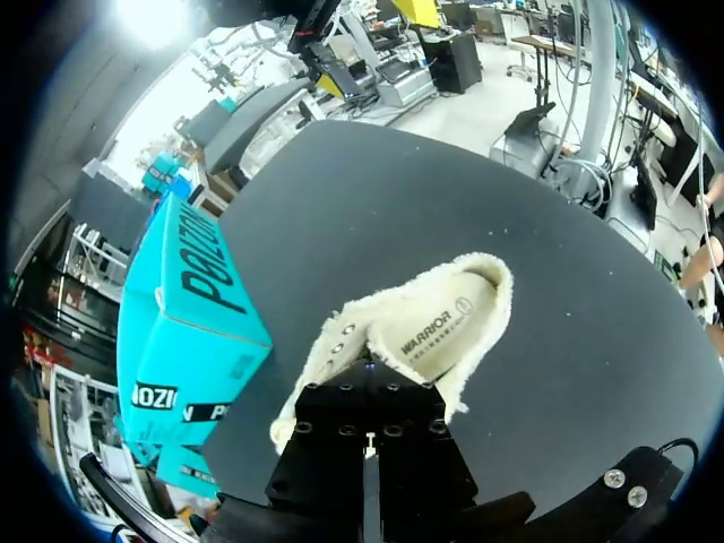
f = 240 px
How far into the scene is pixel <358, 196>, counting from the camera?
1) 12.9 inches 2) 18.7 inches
1
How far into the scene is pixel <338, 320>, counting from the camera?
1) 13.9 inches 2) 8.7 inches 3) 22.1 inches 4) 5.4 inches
4
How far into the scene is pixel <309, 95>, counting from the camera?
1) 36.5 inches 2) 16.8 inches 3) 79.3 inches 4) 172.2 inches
1
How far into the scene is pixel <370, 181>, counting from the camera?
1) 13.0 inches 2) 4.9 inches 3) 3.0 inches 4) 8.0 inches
1
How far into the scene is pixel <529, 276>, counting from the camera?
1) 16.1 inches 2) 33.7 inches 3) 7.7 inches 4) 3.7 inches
3
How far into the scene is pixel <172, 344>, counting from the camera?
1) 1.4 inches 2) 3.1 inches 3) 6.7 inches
3
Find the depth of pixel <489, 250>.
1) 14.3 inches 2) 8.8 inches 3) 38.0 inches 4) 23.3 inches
2
